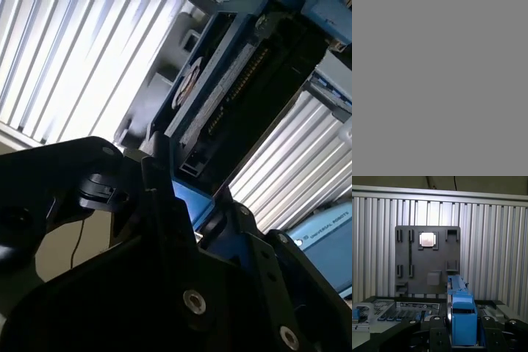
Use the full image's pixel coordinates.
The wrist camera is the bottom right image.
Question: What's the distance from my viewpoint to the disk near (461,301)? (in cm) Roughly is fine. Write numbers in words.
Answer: thirteen centimetres

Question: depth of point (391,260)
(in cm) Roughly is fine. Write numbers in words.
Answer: forty-seven centimetres

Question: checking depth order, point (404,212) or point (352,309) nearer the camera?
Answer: point (352,309)

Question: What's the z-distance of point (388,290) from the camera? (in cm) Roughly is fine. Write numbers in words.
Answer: forty-eight centimetres

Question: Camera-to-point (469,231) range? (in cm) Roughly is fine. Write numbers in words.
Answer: forty-six centimetres

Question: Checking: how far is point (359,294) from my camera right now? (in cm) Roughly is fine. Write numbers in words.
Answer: forty-eight centimetres

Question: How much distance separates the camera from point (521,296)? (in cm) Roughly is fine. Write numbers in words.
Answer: forty-seven centimetres

